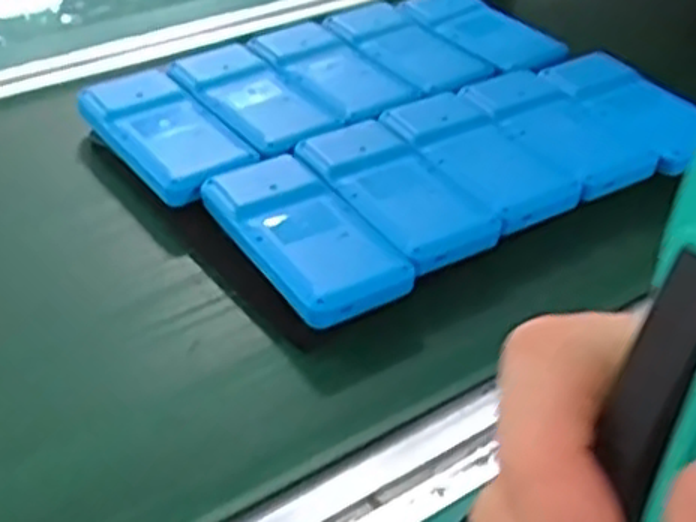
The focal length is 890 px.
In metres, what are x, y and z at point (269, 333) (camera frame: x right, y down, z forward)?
(-0.043, 0.040, 0.482)

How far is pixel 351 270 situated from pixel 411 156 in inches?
5.03

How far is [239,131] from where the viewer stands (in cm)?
60.1

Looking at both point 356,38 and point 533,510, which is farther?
point 356,38

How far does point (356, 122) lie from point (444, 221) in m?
0.120

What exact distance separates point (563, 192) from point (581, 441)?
1.435 ft

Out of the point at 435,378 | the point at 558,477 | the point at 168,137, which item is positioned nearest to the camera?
the point at 558,477

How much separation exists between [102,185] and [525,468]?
0.493 m

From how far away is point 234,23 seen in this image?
693 mm

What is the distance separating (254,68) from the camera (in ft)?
2.176

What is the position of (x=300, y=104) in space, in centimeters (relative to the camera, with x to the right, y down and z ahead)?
(-3.4, -11.2, 63.4)

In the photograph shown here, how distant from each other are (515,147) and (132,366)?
0.965 feet

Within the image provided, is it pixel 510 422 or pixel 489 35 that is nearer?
pixel 510 422

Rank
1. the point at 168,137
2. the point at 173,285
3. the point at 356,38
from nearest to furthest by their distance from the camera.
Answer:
1. the point at 173,285
2. the point at 168,137
3. the point at 356,38

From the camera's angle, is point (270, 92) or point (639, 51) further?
point (639, 51)

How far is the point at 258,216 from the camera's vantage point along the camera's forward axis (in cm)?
52.0

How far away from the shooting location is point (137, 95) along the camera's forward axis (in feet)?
2.018

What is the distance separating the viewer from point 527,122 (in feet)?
2.037

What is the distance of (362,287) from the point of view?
48.0cm

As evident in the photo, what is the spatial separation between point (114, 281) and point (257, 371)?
0.374 feet

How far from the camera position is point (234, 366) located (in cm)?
46.8

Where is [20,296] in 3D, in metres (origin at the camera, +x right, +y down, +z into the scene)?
(-0.195, 0.021, 0.522)

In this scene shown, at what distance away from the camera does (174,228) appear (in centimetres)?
54.3
